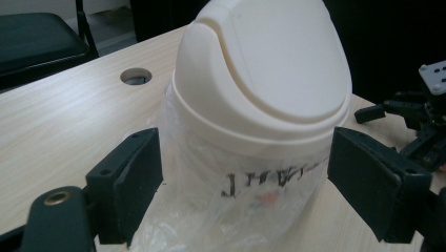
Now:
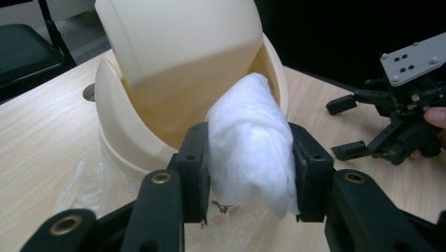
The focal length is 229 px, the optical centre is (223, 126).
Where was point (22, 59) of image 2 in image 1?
[50, 45]
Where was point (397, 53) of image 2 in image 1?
[437, 65]
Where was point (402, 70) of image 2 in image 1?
[443, 80]
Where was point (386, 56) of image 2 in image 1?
[425, 67]
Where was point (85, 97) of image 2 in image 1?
[122, 80]
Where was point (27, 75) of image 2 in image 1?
[53, 60]
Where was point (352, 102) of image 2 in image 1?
[381, 112]
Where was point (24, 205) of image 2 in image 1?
[65, 171]
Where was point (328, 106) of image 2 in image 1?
[356, 114]
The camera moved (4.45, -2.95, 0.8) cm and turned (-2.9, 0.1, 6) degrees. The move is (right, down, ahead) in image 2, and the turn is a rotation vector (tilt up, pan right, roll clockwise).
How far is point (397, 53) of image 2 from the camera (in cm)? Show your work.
Match in image 1: (437, 65)
Lens distortion: small
With the camera's turn undone = (437, 65) rotated by (2.9, -0.1, -6) degrees = (432, 30)
Parallax in x = 432 − 397 = 35 px
Pixels from centre = 432 − 223 = 209 px
Depth = (focal length × move right − pixels from centre × move ahead) / parallax = (229 × 4.45 − 209 × 0.8) / 35 = (1019.05 − 167.2) / 35 = 851.85 / 35 = 24.3 cm
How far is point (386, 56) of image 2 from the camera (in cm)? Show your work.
Match in image 1: (425, 67)
Lens distortion: small
With the camera's turn undone = (425, 67) rotated by (2.9, -0.1, -6) degrees = (420, 33)
Parallax in x = 420 − 386 = 34 px
Pixels from centre = 420 − 223 = 197 px
Depth = (focal length × move right − pixels from centre × move ahead) / parallax = (229 × 4.45 − 197 × 0.8) / 34 = (1019.05 − 157.6) / 34 = 861.45 / 34 = 25.3 cm
